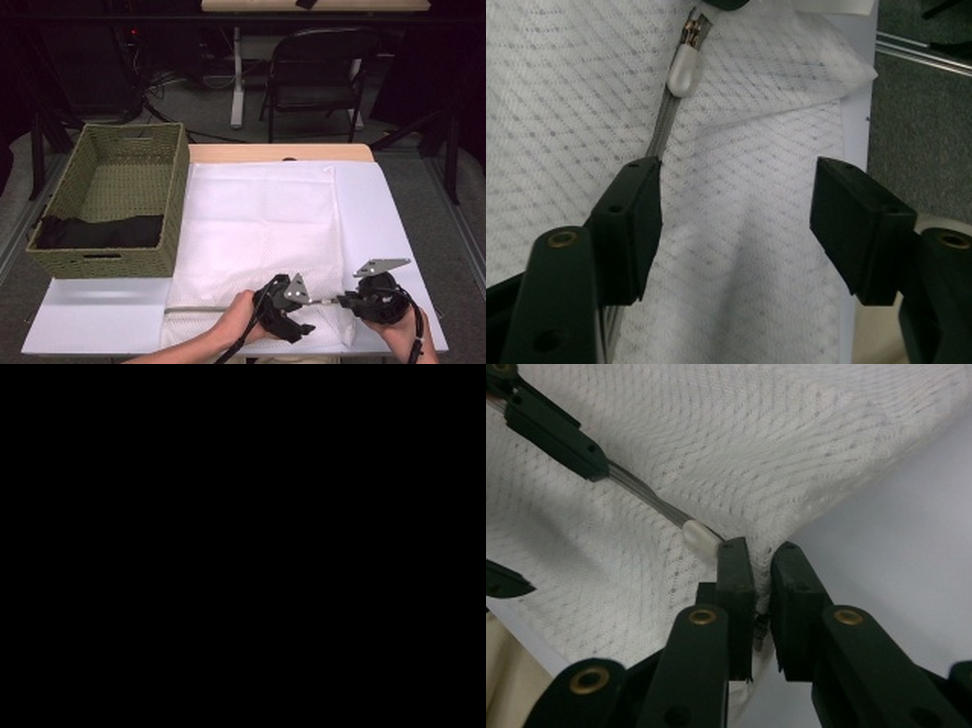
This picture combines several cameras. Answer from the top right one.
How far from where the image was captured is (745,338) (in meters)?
0.122

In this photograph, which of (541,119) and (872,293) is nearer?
(872,293)

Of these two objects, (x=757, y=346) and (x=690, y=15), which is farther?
(x=690, y=15)

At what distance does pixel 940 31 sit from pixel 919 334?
1.324 metres

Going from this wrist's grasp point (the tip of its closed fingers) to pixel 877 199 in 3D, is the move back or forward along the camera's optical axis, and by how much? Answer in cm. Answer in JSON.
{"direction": "back", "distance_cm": 3.1}

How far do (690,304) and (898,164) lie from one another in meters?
0.914

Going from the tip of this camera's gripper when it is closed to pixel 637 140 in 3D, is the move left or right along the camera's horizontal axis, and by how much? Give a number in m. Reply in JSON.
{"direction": "left", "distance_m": 0.046}

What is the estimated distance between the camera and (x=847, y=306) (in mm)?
130

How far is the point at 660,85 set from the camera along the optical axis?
14.6 centimetres

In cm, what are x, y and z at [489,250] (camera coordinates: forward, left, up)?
(12.0, 9.0, -2.6)

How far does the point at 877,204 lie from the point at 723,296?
2.84 inches

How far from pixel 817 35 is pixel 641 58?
0.080 metres

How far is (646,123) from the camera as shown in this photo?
0.145m

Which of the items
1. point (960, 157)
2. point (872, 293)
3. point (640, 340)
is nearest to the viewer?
point (872, 293)

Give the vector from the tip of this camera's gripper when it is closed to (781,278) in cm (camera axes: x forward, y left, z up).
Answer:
(1.9, -1.5, -3.6)

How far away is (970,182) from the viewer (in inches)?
35.96

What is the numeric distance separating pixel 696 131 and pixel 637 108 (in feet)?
0.091

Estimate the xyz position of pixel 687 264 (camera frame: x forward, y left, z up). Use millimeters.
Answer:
(129, 17, -33)

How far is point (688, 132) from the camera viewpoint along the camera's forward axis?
5.79 inches

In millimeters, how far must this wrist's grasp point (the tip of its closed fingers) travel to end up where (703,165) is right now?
37

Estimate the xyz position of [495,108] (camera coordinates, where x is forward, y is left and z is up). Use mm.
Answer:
(133, 97, 31)

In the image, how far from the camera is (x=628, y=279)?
0.248 ft

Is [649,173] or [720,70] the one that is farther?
[720,70]

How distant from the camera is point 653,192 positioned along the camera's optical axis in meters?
0.093

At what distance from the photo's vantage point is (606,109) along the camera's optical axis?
5.53 inches

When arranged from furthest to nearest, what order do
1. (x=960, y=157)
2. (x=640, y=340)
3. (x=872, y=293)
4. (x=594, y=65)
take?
(x=960, y=157) → (x=594, y=65) → (x=640, y=340) → (x=872, y=293)

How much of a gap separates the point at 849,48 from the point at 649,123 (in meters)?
0.100
